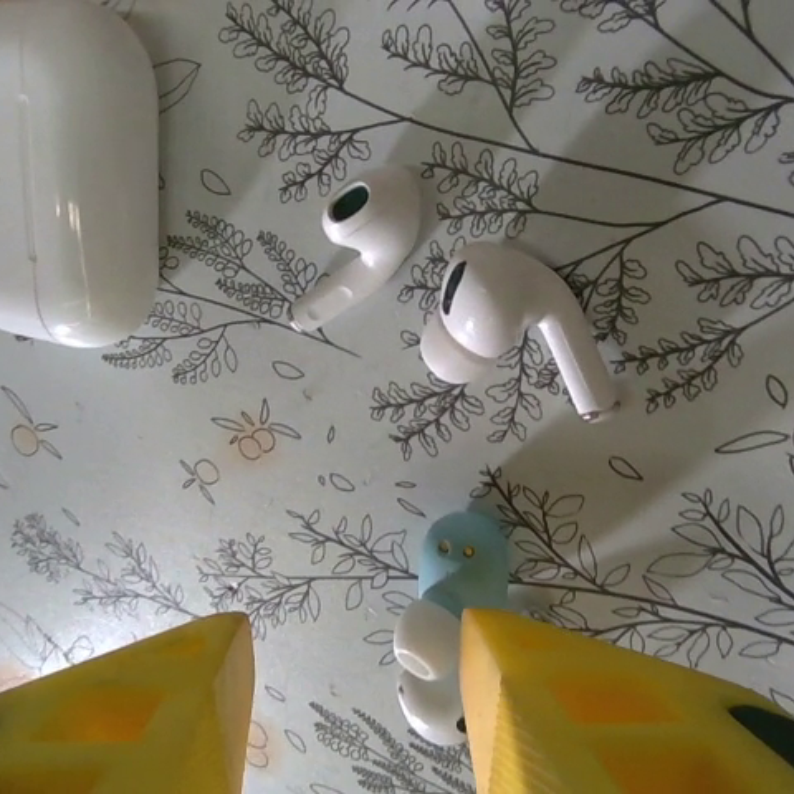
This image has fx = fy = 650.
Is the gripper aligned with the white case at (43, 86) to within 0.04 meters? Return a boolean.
false

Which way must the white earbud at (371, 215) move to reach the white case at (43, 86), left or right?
left

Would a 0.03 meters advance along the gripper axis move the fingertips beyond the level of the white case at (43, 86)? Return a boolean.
false

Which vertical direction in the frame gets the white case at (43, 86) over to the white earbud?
down

